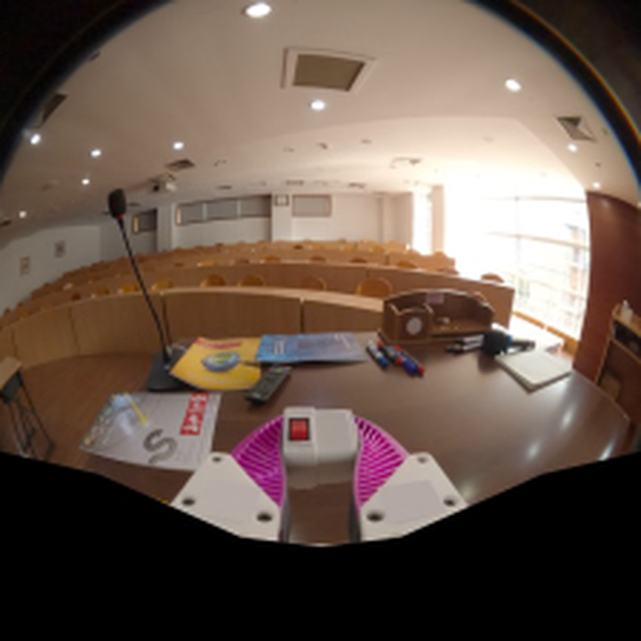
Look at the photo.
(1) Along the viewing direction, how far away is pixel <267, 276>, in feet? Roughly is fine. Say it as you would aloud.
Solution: eleven feet
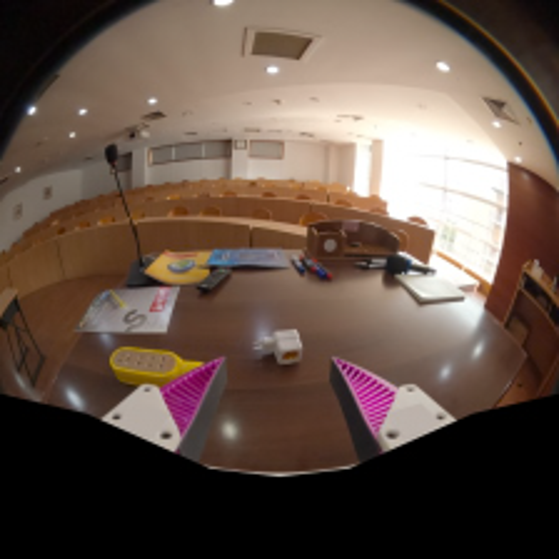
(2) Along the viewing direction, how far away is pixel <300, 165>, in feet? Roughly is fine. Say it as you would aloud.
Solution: twenty-two feet
